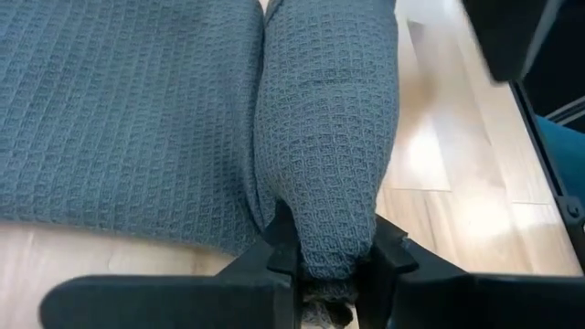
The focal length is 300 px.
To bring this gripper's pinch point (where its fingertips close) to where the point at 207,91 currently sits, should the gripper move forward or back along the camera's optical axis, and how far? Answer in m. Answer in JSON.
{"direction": "forward", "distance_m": 0.024}

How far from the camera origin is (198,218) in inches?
4.46

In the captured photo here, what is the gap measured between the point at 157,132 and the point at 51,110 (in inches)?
1.48

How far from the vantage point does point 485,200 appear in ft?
0.593

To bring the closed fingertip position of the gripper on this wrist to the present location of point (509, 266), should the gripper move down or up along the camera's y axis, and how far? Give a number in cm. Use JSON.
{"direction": "down", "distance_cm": 3.7}

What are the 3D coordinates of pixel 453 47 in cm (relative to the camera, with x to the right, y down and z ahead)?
(12.6, -9.6, 23.4)

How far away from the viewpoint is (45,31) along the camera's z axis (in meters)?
0.121

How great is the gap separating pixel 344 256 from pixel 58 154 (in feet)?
0.343

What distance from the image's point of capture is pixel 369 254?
7.2 cm

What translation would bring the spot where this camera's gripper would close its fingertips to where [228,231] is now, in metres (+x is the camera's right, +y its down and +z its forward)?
(-0.036, 0.006, 0.005)

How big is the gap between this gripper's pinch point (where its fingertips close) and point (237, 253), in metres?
0.035

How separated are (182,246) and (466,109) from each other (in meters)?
0.203

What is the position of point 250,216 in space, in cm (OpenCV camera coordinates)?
(-1.7, 1.9, 11.7)

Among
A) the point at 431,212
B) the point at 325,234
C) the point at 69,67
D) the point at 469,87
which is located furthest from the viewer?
the point at 469,87

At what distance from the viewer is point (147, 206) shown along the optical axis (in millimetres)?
108

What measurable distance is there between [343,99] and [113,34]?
0.112 m

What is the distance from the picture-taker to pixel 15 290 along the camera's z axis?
0.307ft

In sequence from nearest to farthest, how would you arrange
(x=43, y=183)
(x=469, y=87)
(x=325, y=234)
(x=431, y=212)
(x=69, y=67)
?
(x=325, y=234)
(x=43, y=183)
(x=69, y=67)
(x=431, y=212)
(x=469, y=87)

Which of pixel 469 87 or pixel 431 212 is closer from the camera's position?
pixel 431 212

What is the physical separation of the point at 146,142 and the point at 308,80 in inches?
2.75

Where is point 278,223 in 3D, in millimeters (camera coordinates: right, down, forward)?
(-5, 16, 83)

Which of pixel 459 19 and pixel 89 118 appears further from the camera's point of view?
pixel 459 19

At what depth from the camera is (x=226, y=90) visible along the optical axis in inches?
5.23

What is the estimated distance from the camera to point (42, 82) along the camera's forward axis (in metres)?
0.113

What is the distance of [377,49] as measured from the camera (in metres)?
0.100

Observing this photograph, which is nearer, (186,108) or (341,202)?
(341,202)
